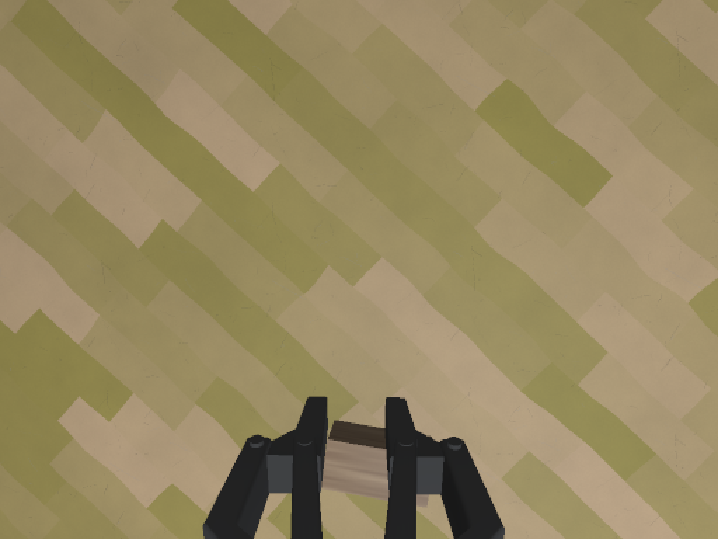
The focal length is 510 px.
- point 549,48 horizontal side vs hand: right
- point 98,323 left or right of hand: left
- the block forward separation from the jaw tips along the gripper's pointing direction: 6.3 centimetres
